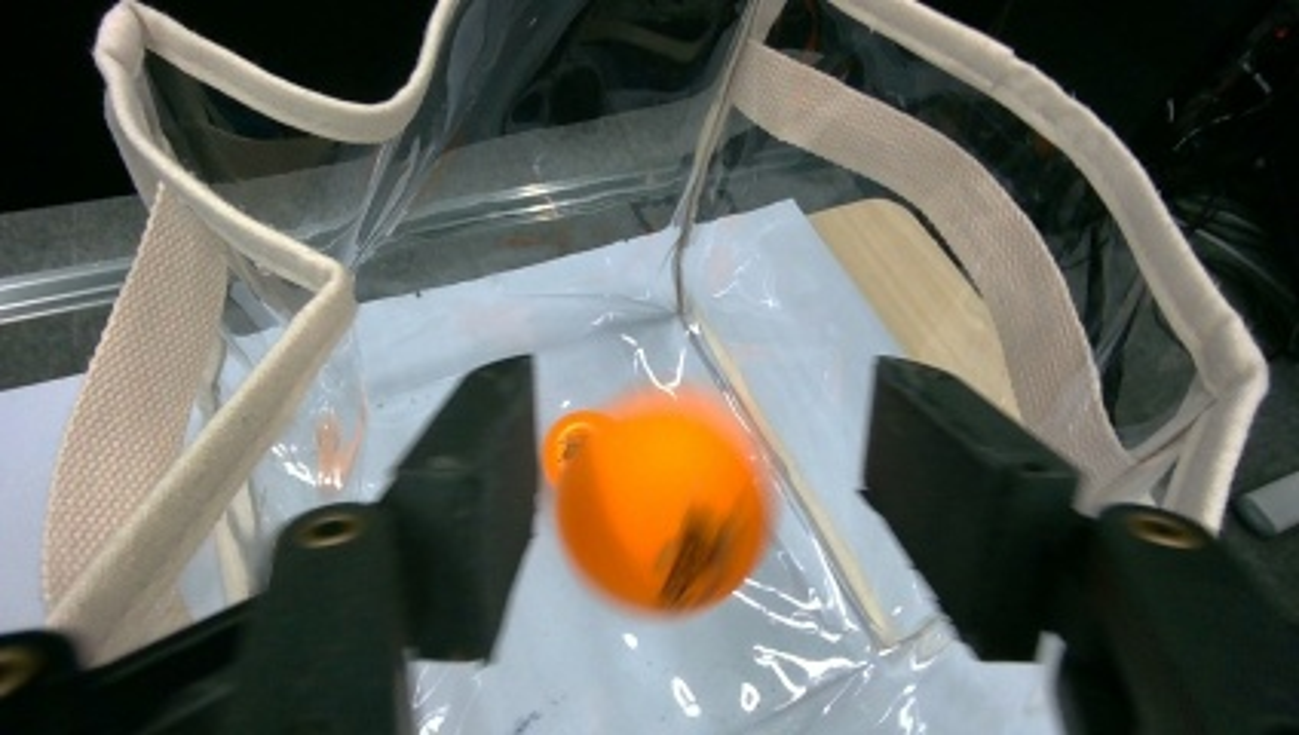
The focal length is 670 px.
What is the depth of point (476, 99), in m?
0.229
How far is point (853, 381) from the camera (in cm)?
36.7
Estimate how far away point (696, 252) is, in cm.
40.2
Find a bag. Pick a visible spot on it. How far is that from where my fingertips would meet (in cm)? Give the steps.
Where the fingertips would meet: pixel (701, 405), depth ≈ 11.2 cm
Bag: pixel (828, 231), depth ≈ 43.6 cm
Forward = object depth - fingertip depth = 43.6 - 11.2 = 32.4 cm
Right of the fingertips ≈ 10.9 cm
Down from the fingertips ≈ -9.5 cm
Total distance = √(forward² + right² + down²) = √(32.4² + 10.9² + (-9.5)²) = 35.5 cm
